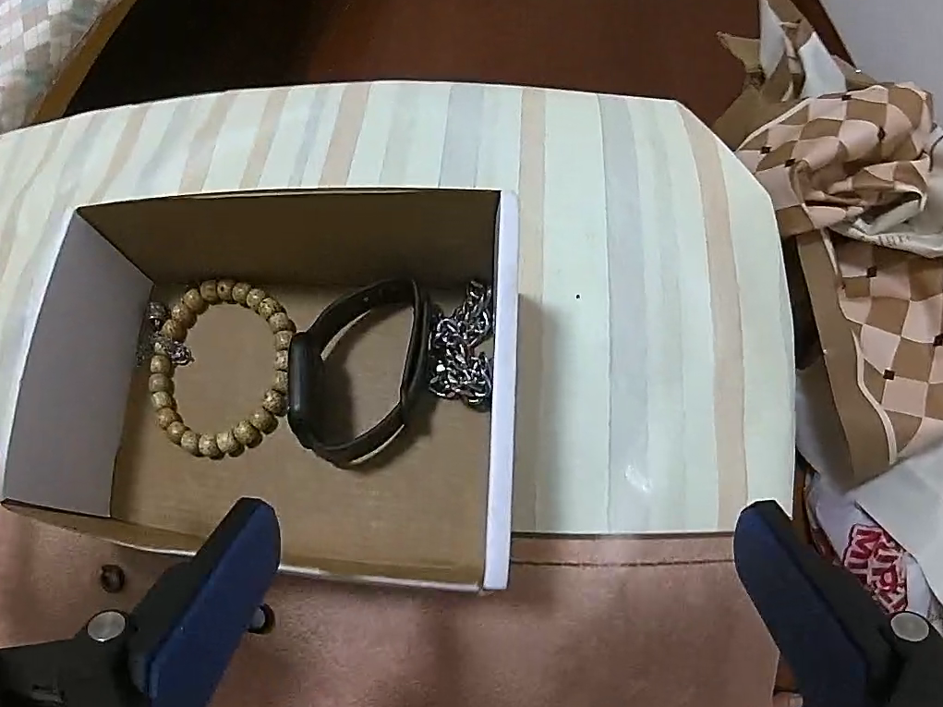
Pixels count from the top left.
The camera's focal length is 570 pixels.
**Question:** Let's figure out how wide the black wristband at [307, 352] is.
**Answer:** 5.1 centimeters

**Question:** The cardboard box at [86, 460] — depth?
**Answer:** 18.6 centimeters

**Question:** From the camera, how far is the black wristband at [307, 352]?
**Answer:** 19.4 centimeters

